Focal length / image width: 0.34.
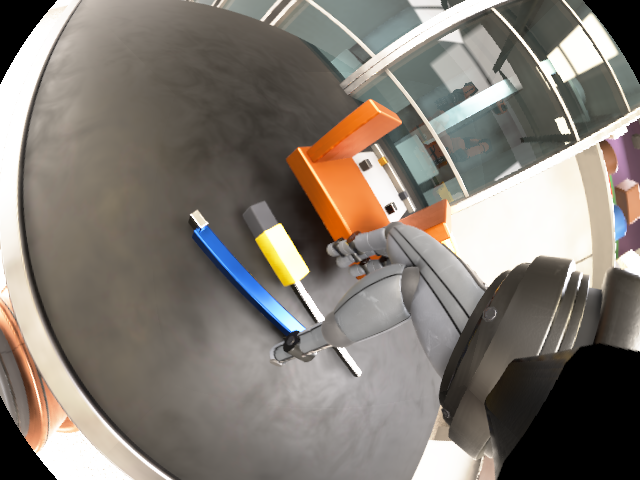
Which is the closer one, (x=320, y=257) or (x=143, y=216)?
(x=143, y=216)

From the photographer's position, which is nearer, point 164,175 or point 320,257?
point 164,175

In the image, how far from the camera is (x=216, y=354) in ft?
0.45

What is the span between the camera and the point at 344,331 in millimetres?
84

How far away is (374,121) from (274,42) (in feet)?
1.89

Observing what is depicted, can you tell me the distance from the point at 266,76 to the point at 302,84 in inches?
4.80

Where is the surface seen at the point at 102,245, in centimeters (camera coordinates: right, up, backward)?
(-16.0, -0.4, -10.0)

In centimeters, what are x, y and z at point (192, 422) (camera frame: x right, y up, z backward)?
(-9.5, -13.6, -9.8)

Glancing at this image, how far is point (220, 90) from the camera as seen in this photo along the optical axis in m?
0.23

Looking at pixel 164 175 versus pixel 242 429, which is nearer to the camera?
pixel 242 429

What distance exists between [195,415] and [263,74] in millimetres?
507

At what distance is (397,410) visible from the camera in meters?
0.25

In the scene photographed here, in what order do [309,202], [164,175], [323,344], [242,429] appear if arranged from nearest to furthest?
[323,344], [242,429], [164,175], [309,202]

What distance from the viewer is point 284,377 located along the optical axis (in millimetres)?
167

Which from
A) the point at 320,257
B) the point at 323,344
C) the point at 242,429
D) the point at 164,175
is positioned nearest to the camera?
the point at 323,344

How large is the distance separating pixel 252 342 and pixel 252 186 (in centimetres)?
15.8

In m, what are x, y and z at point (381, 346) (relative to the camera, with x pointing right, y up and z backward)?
(0.089, -0.154, -0.276)

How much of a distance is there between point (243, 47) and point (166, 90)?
11.18 inches

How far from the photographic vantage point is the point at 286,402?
0.512 ft

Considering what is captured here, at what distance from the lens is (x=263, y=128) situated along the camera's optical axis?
26.7cm

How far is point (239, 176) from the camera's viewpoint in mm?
213

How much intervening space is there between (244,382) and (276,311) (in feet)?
0.23

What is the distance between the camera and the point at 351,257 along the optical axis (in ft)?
0.59
